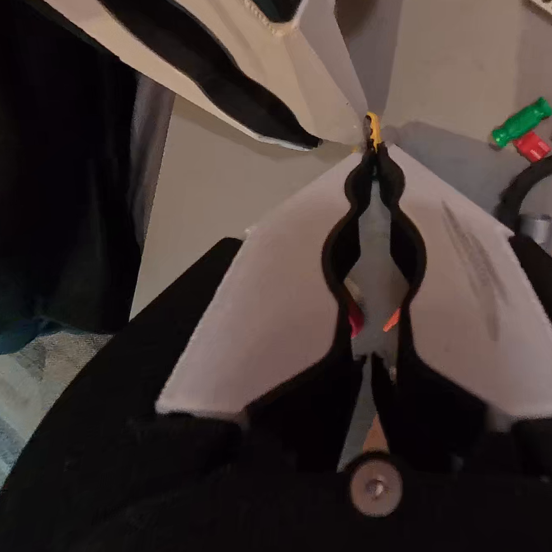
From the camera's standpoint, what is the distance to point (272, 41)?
0.288ft

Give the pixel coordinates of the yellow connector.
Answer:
[371,126]

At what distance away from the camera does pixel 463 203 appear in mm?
98

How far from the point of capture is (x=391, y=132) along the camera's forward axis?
0.139m

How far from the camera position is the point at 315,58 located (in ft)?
0.306

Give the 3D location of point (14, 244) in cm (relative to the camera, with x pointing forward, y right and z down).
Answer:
(29.5, -14.0, -2.4)

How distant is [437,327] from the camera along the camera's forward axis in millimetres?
74

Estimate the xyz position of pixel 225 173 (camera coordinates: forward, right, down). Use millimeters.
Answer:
(187, -18, -44)

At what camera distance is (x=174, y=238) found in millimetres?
215

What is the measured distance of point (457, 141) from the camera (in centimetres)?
12.7

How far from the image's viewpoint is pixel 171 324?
84 mm
